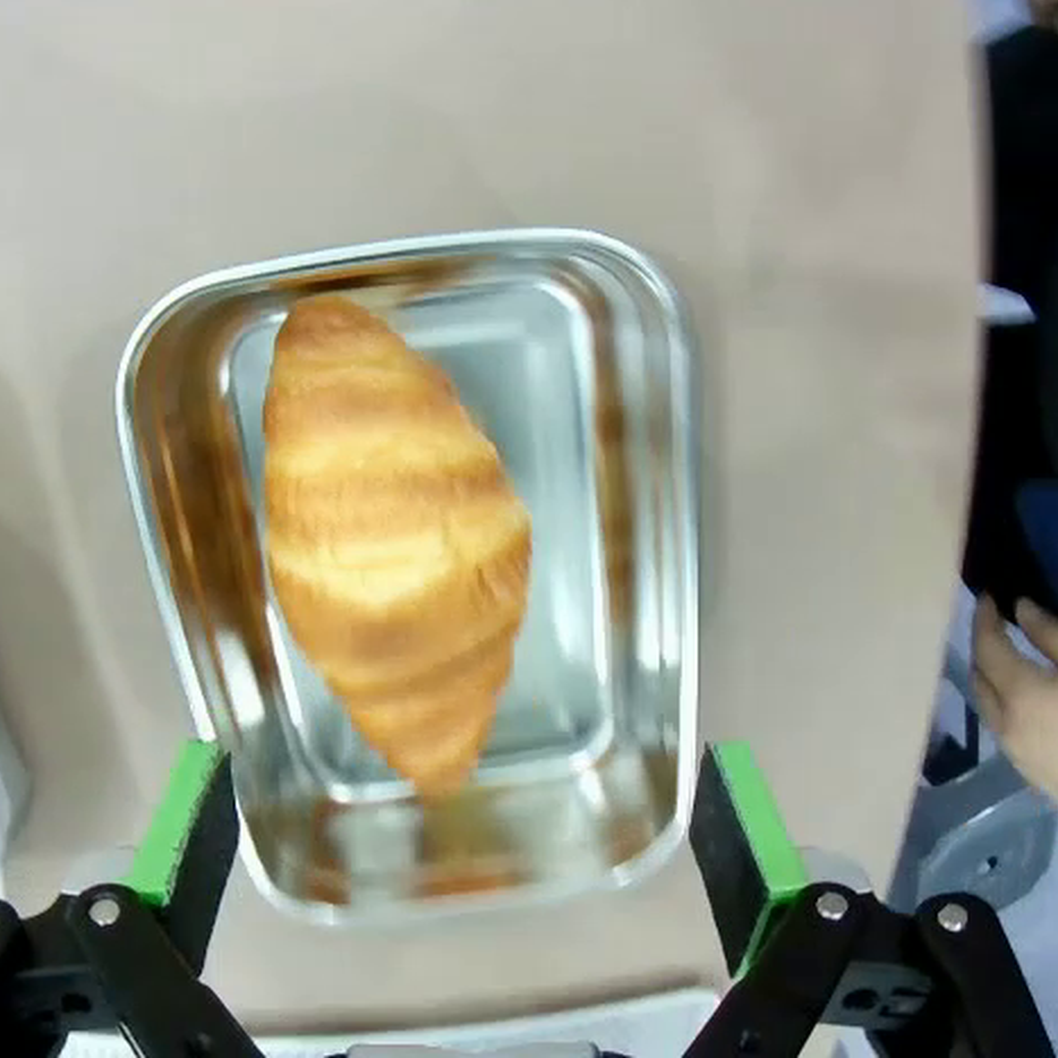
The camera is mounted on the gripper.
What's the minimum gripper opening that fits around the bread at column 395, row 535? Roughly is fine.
roughly 7 cm
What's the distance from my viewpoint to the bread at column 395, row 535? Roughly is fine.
Maybe 19 cm.
